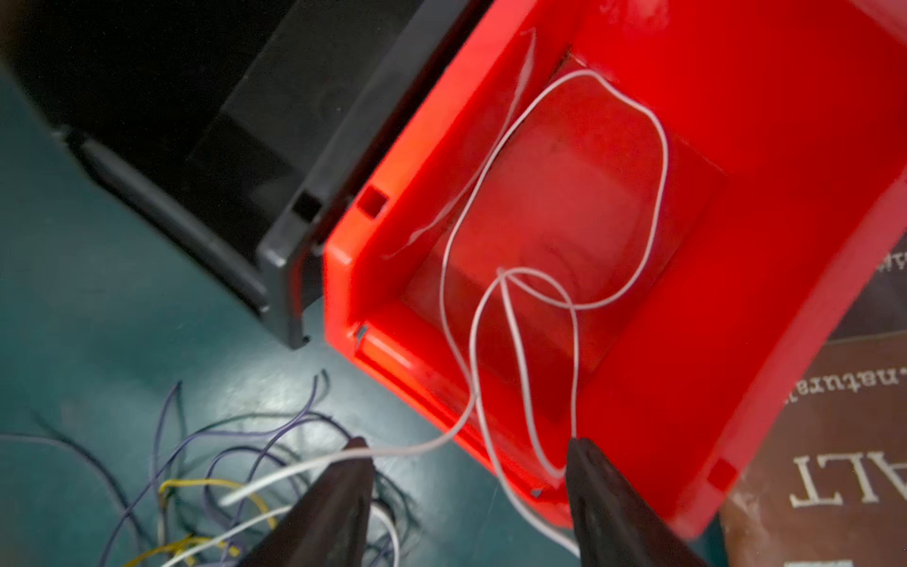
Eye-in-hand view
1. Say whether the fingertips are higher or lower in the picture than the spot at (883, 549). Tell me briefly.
The fingertips are higher in the picture.
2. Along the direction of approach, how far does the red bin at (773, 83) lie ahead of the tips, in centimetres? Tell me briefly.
Around 7.7 centimetres to go.
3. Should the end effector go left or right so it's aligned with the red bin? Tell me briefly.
Confirmed: right.
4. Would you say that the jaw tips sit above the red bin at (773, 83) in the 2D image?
No.
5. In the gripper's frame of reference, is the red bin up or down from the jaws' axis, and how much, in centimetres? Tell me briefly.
That's 9.5 centimetres up, gripper frame.
